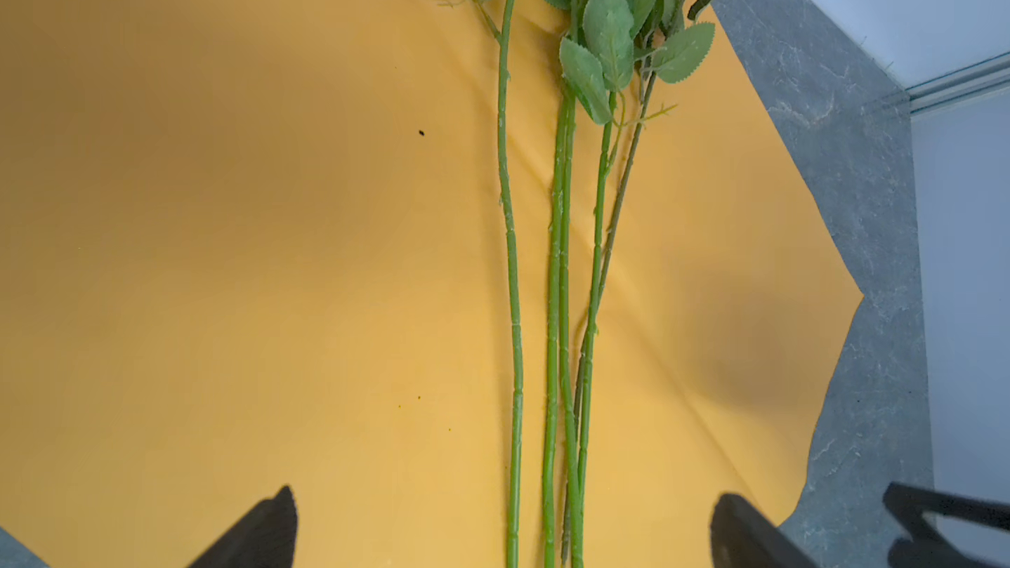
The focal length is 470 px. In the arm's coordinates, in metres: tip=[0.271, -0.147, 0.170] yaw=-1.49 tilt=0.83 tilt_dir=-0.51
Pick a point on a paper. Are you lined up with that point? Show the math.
Paper: pixel (156, 125)
Going straight down, the gripper lands at: (312, 428)
Offset right in the picture ≈ -0.075 m
Offset up in the picture ≈ 0.126 m
Picture right, in the arm's axes = (cos(yaw), sin(yaw)) = (cos(-1.49), sin(-1.49)) = (0.081, -0.997)
Picture up, in the arm's axes = (-sin(yaw), cos(yaw)) = (0.997, 0.081)
Move = offset right * picture right + offset up * picture up = -0.075 * (0.081, -0.997) + 0.126 * (0.997, 0.081) = (0.120, 0.085) m
Target = tip + move = (0.271, -0.147) + (0.120, 0.085) = (0.391, -0.062) m
Length of the move = sqrt(0.120^2 + 0.085^2) = 0.147 m
Lined up (within 0.02 m)? 0.147 >= 0.02, so no
